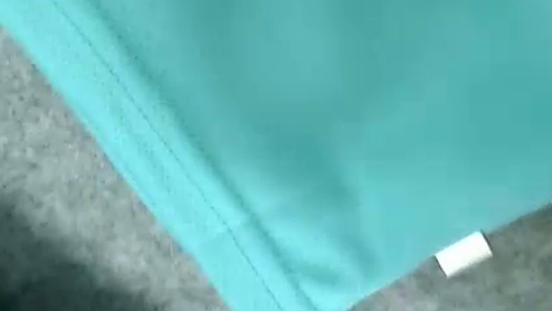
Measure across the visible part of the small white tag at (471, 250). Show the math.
Real size ≈ 1.6 cm
Edge pixels: (439, 267), (489, 242)
Size in pixels = √((489 - 439)² + (267 - 242)²) = 56 px
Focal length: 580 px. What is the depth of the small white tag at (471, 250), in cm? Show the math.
Depth = focal length · real size / size in pixels = 580 · 1.6 / 56 = 16.6 cm
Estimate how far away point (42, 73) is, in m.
0.140
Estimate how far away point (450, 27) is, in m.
0.141
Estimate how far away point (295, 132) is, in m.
0.150
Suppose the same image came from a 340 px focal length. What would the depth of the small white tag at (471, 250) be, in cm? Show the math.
Depth = focal length · real size / size in pixels = 340 · 1.6 / 56 = 9.7 cm
